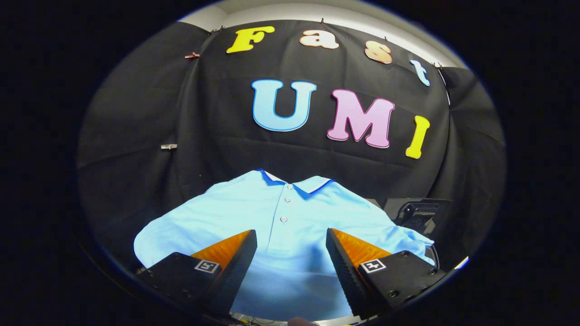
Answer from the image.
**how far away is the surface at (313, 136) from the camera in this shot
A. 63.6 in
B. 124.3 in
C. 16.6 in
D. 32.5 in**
D

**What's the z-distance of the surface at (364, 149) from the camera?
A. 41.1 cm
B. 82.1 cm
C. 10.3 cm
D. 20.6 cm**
B

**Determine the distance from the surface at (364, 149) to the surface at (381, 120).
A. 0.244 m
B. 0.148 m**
A

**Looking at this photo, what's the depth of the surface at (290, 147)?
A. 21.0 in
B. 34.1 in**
B

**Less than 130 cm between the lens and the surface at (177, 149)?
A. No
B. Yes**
B

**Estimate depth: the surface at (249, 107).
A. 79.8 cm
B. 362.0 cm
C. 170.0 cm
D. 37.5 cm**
A

